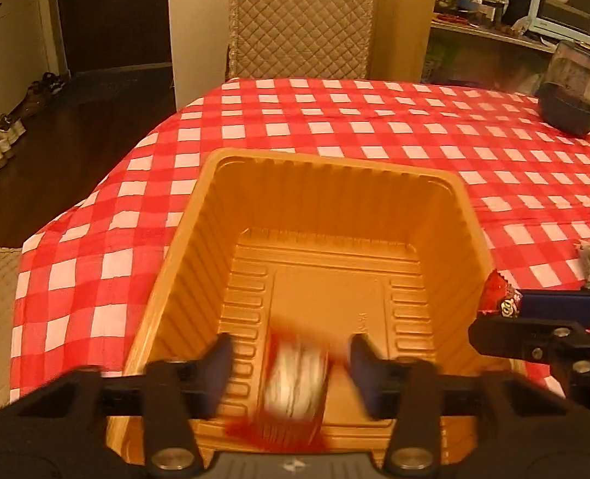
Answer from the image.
Along the camera's viewing axis, point x=440, y=141 is 0.514 m out.
The distance from the camera to the orange plastic tray at x=331, y=170 is 0.331 m.
The camera's distance to the red checked cloth at x=359, y=126 comes out to 0.519 m.
Looking through the camera, the dark jar at x=572, y=94 is about 0.559 m away.
